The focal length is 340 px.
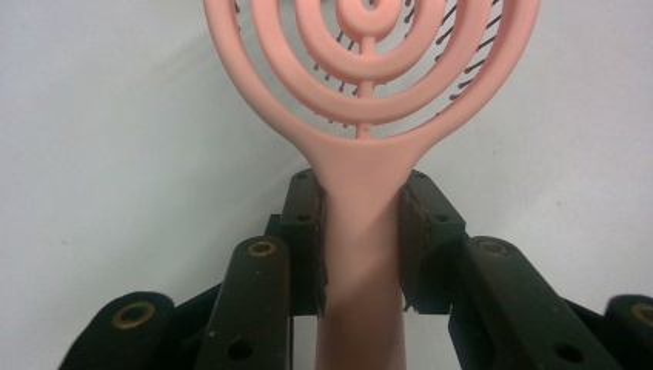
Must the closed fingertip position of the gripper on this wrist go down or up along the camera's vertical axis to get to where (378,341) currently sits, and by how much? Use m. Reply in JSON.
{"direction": "down", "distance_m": 0.030}

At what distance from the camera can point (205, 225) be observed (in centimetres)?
16.6

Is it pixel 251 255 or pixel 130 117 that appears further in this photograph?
pixel 130 117

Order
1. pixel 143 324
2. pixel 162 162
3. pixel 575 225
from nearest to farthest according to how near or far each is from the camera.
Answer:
pixel 143 324, pixel 575 225, pixel 162 162

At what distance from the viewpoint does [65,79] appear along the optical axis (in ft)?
0.643

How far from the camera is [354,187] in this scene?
0.076 meters

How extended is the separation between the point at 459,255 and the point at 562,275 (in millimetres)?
115

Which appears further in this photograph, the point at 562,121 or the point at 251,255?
the point at 562,121

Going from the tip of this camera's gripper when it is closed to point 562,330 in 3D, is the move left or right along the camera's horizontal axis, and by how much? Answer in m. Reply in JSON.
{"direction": "right", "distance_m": 0.024}

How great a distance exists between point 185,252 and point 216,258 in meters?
0.016

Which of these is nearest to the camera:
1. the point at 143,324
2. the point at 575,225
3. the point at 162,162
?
the point at 143,324

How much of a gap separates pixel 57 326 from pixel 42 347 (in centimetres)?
1.0

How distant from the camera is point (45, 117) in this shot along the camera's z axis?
19.0 cm

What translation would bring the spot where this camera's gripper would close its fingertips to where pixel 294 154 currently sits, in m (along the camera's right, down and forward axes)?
(-0.026, -0.023, 0.059)

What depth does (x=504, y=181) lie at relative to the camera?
16.2cm

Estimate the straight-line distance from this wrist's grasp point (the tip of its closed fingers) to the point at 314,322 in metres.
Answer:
0.065

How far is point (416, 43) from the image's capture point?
0.214 ft

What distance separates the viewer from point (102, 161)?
0.179m

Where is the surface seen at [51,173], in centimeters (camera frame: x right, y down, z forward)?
(-14.9, -0.6, 17.9)

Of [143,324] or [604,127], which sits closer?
[143,324]

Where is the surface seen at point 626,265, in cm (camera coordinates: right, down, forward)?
(13.3, 3.6, 14.8)

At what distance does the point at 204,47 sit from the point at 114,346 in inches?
7.24

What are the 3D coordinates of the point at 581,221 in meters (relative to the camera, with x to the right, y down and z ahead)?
(0.119, 0.017, 0.154)

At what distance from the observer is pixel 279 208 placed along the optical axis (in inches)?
6.50

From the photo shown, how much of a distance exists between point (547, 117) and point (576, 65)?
0.037 m

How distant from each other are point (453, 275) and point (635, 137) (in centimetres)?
16.3

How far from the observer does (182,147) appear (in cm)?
17.8
